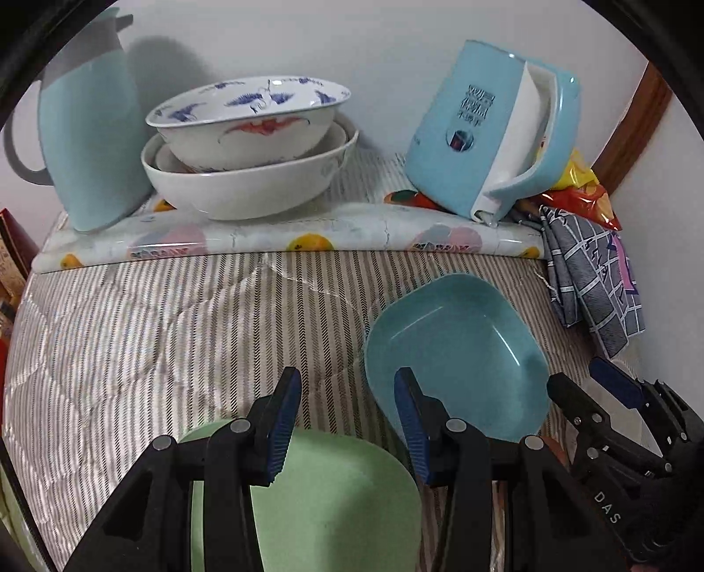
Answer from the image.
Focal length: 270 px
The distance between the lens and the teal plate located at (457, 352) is 19.0 centimetres.
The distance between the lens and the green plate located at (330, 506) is 12.4 centimetres.
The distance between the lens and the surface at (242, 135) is 13.7 centimetres.
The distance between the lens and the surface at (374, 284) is 21.4 centimetres.
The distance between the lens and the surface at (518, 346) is 18.9 centimetres.
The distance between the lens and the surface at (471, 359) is 19.0 centimetres.
